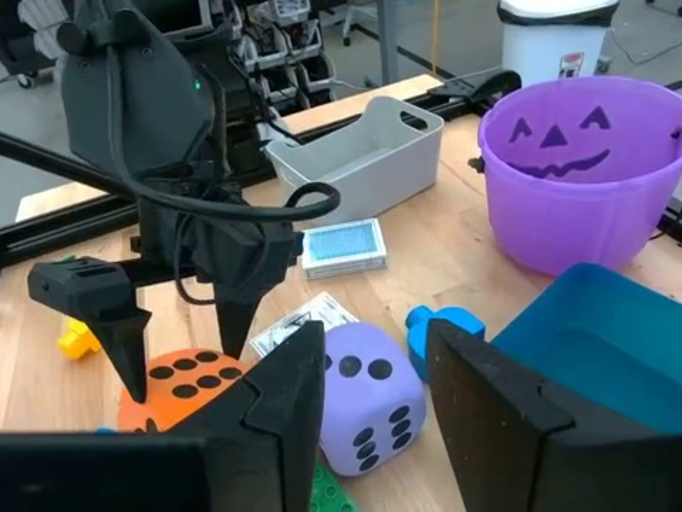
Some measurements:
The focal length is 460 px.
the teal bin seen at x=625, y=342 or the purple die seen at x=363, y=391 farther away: The teal bin.
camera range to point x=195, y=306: 0.49 m.
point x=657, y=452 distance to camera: 0.04 m.
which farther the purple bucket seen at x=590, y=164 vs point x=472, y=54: Point x=472, y=54.
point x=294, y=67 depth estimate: 2.17 m.
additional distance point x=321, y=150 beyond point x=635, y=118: 0.18 m.
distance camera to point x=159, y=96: 0.20 m.
